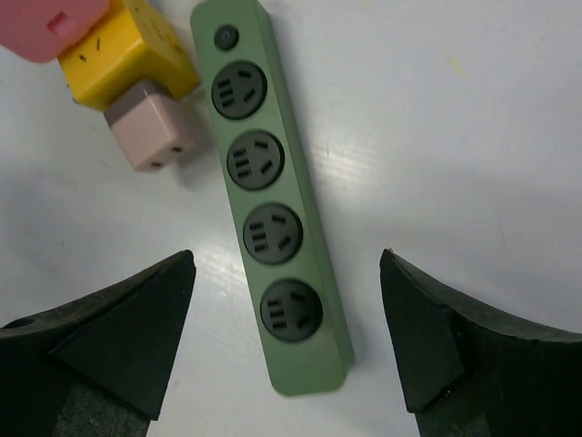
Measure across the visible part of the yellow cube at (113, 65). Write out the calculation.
True size ~ 8.1 cm
Endpoints: (71, 88), (175, 33)
Apparent size = sqrt((175 - 71)**2 + (88 - 33)**2) = 118 px
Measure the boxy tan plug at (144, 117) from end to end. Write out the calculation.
True size ~ 4.9 cm
Endpoints: (128, 90), (171, 162)
Apparent size = sqrt((171 - 128)**2 + (162 - 90)**2) = 84 px
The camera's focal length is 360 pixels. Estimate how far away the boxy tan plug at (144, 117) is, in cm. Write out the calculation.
Depth = focal length * true size / apparent size = 360 * 4.9 / 84 = 21.0 cm
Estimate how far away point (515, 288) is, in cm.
19.5
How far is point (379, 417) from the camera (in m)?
0.21
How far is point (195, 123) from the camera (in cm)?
25.8
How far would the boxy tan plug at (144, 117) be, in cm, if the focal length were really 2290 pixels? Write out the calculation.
Depth = focal length * true size / apparent size = 2290 * 4.9 / 84 = 133.6 cm
